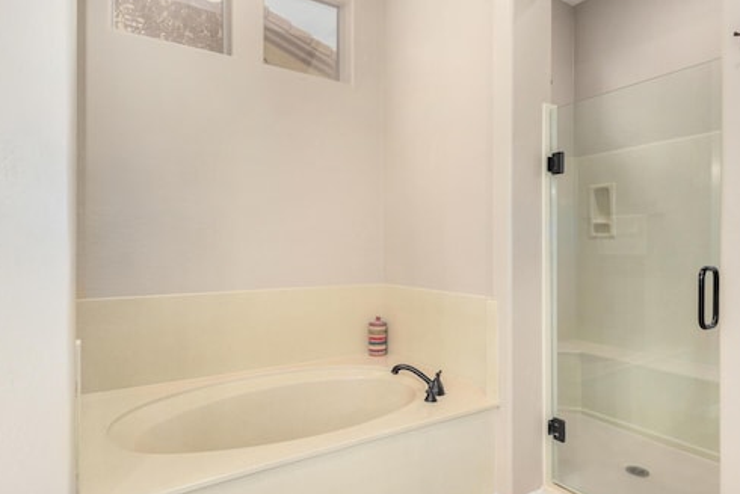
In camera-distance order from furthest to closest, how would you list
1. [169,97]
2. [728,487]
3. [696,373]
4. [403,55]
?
[403,55] → [169,97] → [696,373] → [728,487]

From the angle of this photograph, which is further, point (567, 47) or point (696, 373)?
point (567, 47)

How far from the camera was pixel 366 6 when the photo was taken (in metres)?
2.71

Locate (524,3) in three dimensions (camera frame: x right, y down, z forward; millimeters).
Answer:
(655, -1028, 1893)

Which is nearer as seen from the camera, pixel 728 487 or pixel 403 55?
pixel 728 487

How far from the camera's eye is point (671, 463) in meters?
1.69

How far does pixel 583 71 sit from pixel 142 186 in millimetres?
2806

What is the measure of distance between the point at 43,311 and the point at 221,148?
4.69ft

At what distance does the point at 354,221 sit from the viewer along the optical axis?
267cm

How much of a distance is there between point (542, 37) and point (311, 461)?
1.94 meters

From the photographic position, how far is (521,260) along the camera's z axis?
1.90m

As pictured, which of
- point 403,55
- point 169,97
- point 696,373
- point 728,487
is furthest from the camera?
point 403,55

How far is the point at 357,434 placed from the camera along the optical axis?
5.27 feet

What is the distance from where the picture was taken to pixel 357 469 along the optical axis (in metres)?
1.56

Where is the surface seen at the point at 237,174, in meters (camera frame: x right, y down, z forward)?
(-0.68, -0.37, 2.31)

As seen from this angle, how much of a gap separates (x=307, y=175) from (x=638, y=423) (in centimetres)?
196

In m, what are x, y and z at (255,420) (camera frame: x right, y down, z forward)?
(-0.54, 0.83, 2.14)

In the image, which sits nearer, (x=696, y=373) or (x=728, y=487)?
(x=728, y=487)

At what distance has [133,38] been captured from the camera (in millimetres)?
2063

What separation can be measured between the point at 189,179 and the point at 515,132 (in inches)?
60.0

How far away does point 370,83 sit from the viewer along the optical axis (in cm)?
273

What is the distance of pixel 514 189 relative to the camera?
6.15 feet

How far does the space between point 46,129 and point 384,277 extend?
6.59 feet
